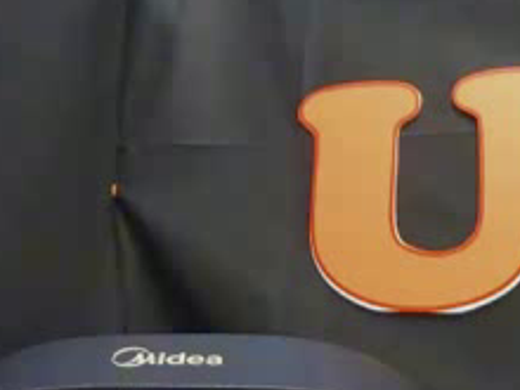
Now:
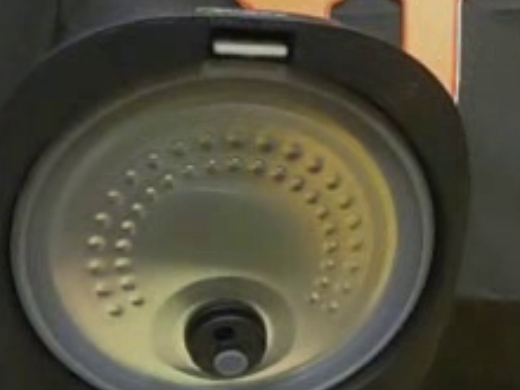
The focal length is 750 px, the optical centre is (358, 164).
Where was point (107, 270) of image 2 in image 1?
out of view
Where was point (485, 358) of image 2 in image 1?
out of view
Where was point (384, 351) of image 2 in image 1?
out of view
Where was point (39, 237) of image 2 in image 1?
out of view
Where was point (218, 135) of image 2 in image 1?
out of view
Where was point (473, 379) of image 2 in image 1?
out of view
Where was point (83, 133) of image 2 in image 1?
out of view
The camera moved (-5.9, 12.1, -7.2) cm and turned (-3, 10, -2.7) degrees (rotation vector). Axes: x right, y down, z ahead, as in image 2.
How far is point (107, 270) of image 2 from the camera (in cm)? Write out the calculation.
Match in image 1: out of view, so can't triangulate
Depth by eye ≈ 31.6 cm
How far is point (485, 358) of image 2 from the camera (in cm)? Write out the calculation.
Match in image 1: out of view, so can't triangulate
Depth by eye ≈ 79.7 cm
